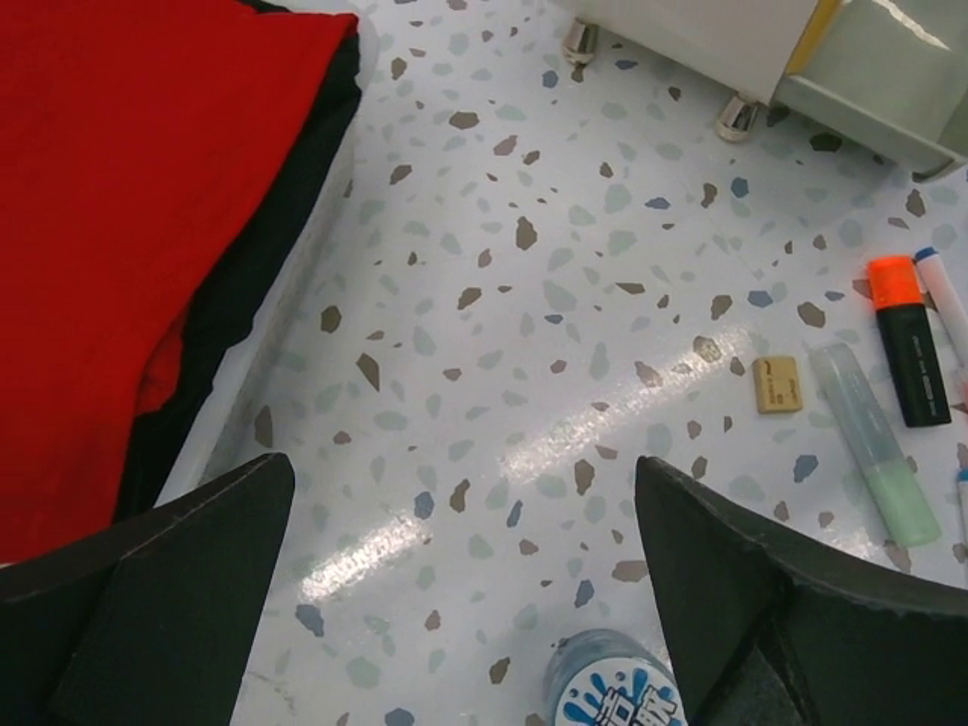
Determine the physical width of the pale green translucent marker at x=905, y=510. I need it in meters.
0.022 m
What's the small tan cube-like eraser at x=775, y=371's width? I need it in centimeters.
2.4 cm
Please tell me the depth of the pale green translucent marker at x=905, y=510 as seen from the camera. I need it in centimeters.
31.7 cm
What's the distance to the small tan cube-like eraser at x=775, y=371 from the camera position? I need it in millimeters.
346 mm
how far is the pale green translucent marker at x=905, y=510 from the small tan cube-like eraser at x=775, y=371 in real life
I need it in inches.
3.9 in
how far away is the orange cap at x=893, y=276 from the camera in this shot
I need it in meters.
0.356 m
